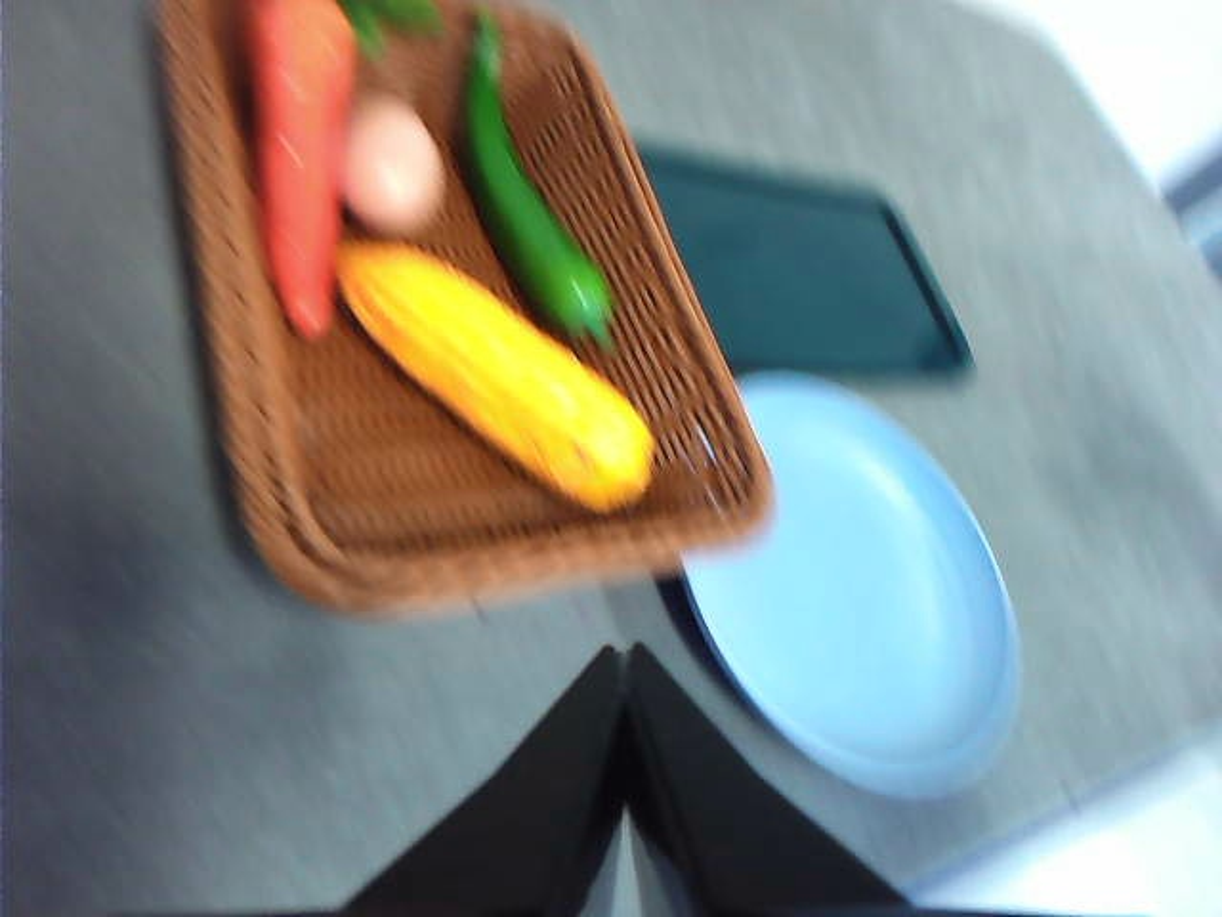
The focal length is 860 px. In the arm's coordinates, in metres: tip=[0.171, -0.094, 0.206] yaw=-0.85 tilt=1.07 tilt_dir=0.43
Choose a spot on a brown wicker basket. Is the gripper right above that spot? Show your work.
Brown wicker basket: at (258, 469)
Spot straight below the gripper: (339, 905)
Offset right in the picture ≈ -0.056 m
Offset up in the picture ≈ 0.097 m
Picture right, in the arm's axes = (cos(yaw), sin(yaw)) = (cos(-0.85), sin(-0.85)) = (0.660, -0.751)
Picture up, in the arm's axes = (-sin(yaw), cos(yaw)) = (0.751, 0.660)
Move = offset right × picture right + offset up × picture up = -0.056 × (0.660, -0.751) + 0.097 × (0.751, 0.660) = (0.036, 0.106) m
Target = tip + move = (0.171, -0.094) + (0.036, 0.106) = (0.207, 0.012) m
Length of the move = √(0.036² + 0.106²) = 0.112 m
Lined up (within 0.02 m)? 0.112 ≥ 0.02, so no
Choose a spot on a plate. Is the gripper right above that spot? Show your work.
Plate: at (869, 593)
Spot straight below the gripper: (339, 905)
Offset right in the picture ≈ 0.237 m
Offset up in the picture ≈ 0.159 m
Picture right, in the arm's axes = (cos(yaw), sin(yaw)) = (cos(-0.85), sin(-0.85)) = (0.660, -0.751)
Picture up, in the arm's axes = (-sin(yaw), cos(yaw)) = (0.751, 0.660)
Move = offset right × picture right + offset up × picture up = 0.237 × (0.660, -0.751) + 0.159 × (0.751, 0.660) = (0.276, -0.073) m
Target = tip + move = (0.171, -0.094) + (0.276, -0.073) = (0.447, -0.167) m
Length of the move = √(0.276² + (-0.073)²) = 0.285 m
Lined up (within 0.02 m)? 0.285 ≥ 0.02, so no
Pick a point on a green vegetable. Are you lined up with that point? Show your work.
Green vegetable: at (535, 230)
Spot straight below the gripper: (339, 905)
Offset right in the picture ≈ 0.025 m
Offset up in the picture ≈ 0.266 m
Picture right, in the arm's axes = (cos(yaw), sin(yaw)) = (cos(-0.85), sin(-0.85)) = (0.660, -0.751)
Picture up, in the arm's axes = (-sin(yaw), cos(yaw)) = (0.751, 0.660)
Move = offset right × picture right + offset up × picture up = 0.025 × (0.660, -0.751) + 0.266 × (0.751, 0.660) = (0.216, 0.157) m
Target = tip + move = (0.171, -0.094) + (0.216, 0.157) = (0.387, 0.063) m
Length of the move = √(0.216² + 0.157²) = 0.267 m
Lined up (within 0.02 m)? 0.267 ≥ 0.02, so no
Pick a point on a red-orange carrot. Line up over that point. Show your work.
Red-orange carrot: at (296, 153)
Spot straight below the gripper: (339, 905)
Offset right in the picture ≈ -0.075 m
Offset up in the picture ≈ 0.245 m
Picture right, in the arm's axes = (cos(yaw), sin(yaw)) = (cos(-0.85), sin(-0.85)) = (0.660, -0.751)
Picture up, in the arm's axes = (-sin(yaw), cos(yaw)) = (0.751, 0.660)
Move = offset right × picture right + offset up × picture up = -0.075 × (0.660, -0.751) + 0.245 × (0.751, 0.660) = (0.134, 0.218) m
Target = tip + move = (0.171, -0.094) + (0.134, 0.218) = (0.305, 0.124) m
Length of the move = √(0.134² + 0.218²) = 0.256 m
Already lined up (within 0.02 m)? 0.256 ≥ 0.02, so no
